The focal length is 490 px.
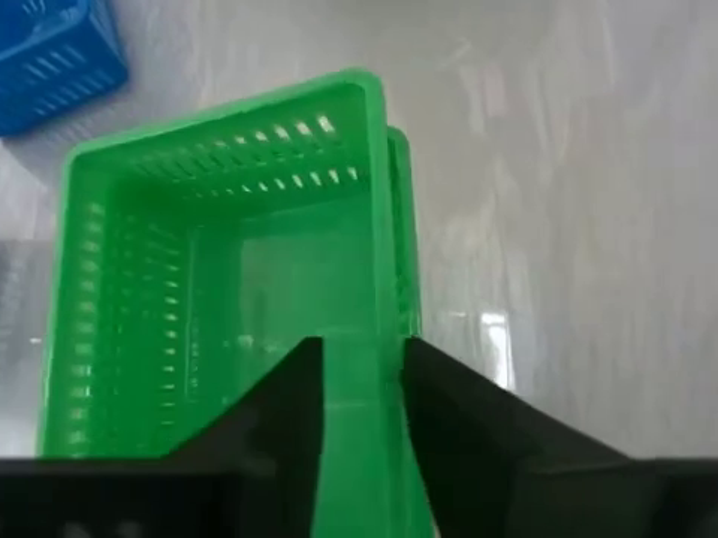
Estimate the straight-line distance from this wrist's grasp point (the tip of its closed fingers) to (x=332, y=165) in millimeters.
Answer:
91

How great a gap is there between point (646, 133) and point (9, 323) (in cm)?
32.3

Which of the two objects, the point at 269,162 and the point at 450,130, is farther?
the point at 450,130

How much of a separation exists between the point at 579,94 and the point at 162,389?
22.5 cm

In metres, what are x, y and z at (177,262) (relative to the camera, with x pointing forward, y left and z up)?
(0.208, 0.080, 0.003)

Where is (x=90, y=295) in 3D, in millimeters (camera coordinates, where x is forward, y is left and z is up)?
(162, 94, -9)

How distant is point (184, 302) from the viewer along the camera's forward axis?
211 mm

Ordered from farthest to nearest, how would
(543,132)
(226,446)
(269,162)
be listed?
(543,132) → (269,162) → (226,446)

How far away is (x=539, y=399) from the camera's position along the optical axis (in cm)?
20.7

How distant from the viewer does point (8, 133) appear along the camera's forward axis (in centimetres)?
25.3

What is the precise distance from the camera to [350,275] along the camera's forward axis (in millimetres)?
207

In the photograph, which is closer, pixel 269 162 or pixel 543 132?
pixel 269 162

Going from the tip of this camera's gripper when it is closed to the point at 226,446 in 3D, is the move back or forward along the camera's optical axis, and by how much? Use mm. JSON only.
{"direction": "back", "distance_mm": 52}

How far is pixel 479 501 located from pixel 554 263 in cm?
16.6

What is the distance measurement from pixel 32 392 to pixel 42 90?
153mm

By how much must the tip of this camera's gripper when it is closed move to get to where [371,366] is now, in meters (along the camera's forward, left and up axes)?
(0.093, -0.004, -0.021)

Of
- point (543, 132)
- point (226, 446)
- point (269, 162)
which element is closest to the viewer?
point (226, 446)

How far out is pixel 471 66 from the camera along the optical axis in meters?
0.238

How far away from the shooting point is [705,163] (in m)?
0.217

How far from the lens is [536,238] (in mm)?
219

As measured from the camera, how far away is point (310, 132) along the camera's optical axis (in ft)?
0.520

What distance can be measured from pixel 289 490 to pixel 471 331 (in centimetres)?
16.4

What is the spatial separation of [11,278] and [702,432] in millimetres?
329

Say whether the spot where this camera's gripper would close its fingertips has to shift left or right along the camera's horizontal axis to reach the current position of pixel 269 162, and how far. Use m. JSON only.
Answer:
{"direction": "left", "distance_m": 0.034}

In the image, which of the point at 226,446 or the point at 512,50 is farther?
the point at 512,50

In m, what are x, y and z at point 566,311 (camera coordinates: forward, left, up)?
(0.212, -0.087, -0.018)

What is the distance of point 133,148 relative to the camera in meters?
0.160
